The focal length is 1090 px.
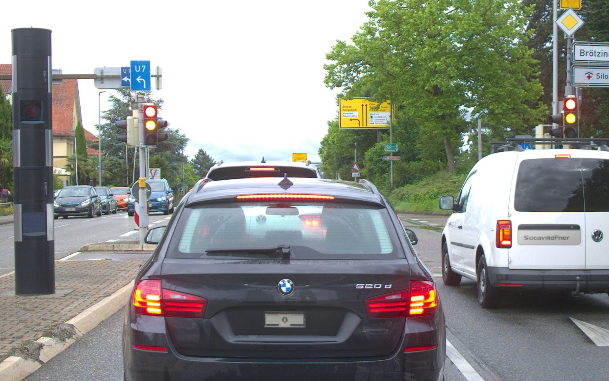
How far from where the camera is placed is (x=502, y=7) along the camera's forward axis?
172 feet

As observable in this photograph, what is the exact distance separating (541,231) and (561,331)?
4.57 feet

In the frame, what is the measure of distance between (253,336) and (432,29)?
4884 centimetres

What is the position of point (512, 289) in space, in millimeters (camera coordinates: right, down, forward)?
(2210, 1077, 11438)

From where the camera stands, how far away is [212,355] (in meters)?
5.46

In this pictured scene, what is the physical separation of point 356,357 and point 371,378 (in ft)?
0.45

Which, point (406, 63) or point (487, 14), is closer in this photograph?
point (487, 14)

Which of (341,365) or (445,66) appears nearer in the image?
(341,365)

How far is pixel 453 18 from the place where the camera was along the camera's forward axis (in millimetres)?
54883

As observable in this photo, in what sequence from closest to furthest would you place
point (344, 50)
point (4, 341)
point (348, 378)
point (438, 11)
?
point (348, 378), point (4, 341), point (438, 11), point (344, 50)

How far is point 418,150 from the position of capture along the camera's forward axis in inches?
2557

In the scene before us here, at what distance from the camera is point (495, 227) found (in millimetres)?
12226

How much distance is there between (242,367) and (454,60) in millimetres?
47319

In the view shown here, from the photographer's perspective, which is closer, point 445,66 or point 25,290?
point 25,290

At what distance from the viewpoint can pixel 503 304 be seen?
1194 centimetres

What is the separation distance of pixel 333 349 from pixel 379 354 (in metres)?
0.23

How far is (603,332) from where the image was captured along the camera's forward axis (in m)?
10.7

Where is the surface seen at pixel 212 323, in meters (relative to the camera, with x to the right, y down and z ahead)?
(-0.45, 0.68, 5.45)

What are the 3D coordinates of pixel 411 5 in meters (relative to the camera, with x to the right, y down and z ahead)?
(5.67, -9.31, 56.41)

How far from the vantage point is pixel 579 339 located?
10.0 meters

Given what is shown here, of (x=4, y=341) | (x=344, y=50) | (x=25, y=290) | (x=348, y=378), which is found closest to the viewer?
(x=348, y=378)

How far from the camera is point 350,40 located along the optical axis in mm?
57673

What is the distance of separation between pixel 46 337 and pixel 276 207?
4211 millimetres
